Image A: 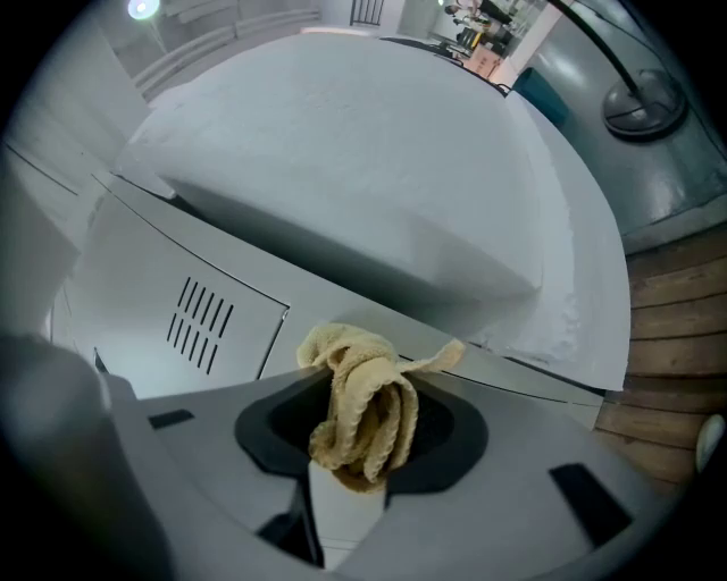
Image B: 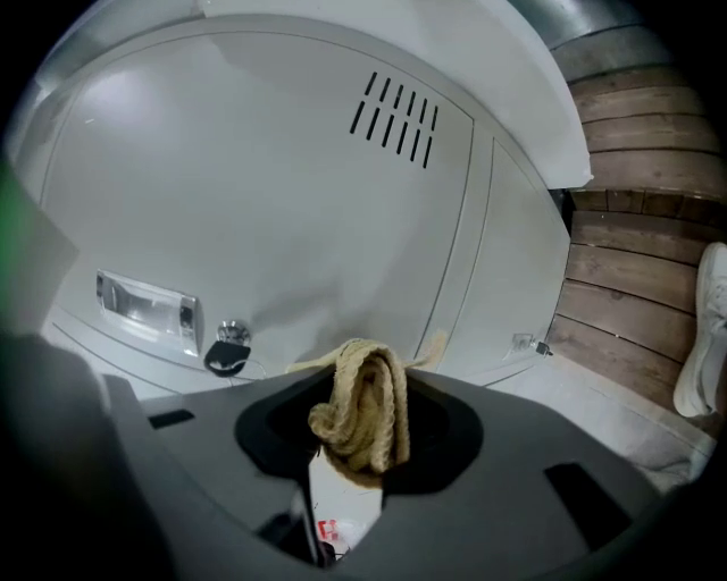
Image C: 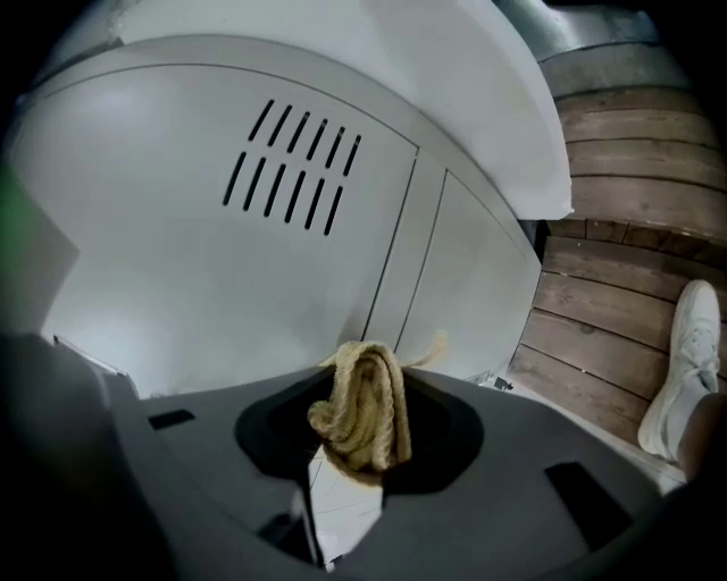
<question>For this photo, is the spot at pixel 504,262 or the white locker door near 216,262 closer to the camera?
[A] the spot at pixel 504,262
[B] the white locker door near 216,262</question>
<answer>[B] the white locker door near 216,262</answer>
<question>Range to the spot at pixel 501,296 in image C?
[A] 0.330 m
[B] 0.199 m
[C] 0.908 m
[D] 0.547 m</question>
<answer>[B] 0.199 m</answer>
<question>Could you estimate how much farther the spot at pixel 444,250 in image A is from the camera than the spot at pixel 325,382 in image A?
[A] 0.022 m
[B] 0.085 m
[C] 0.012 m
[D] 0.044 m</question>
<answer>[D] 0.044 m</answer>
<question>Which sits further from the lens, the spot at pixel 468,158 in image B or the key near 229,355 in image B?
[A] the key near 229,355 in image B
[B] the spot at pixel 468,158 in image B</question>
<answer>[B] the spot at pixel 468,158 in image B</answer>
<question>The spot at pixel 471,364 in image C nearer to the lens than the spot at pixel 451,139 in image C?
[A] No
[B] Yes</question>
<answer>[A] No</answer>
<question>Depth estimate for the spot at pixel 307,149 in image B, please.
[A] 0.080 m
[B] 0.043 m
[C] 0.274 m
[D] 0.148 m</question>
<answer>[A] 0.080 m</answer>
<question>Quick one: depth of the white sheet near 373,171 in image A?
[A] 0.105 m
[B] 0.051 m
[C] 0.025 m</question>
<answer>[A] 0.105 m</answer>
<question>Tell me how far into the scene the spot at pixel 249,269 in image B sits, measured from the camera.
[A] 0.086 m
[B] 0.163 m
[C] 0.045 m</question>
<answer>[A] 0.086 m</answer>
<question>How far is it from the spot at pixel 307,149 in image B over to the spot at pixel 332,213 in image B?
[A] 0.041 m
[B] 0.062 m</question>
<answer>[A] 0.041 m</answer>
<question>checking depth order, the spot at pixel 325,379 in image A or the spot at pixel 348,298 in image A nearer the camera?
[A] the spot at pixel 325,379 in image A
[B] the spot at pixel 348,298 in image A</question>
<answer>[A] the spot at pixel 325,379 in image A</answer>
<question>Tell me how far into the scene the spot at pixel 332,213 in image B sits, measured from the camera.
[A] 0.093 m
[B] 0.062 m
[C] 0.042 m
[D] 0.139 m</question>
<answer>[A] 0.093 m</answer>
